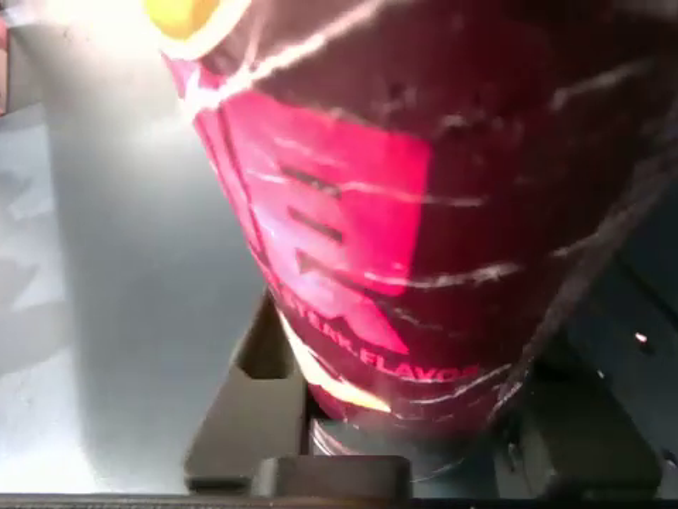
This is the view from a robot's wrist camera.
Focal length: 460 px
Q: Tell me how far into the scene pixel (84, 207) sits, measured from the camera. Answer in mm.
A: Approx. 234mm.
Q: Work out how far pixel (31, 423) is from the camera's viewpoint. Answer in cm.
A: Approx. 18cm.
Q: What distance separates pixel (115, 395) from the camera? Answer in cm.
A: Approx. 18cm.
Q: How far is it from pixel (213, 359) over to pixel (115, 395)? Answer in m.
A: Approx. 0.04m.
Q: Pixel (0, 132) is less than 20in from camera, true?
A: Yes.
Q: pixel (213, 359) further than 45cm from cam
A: No.
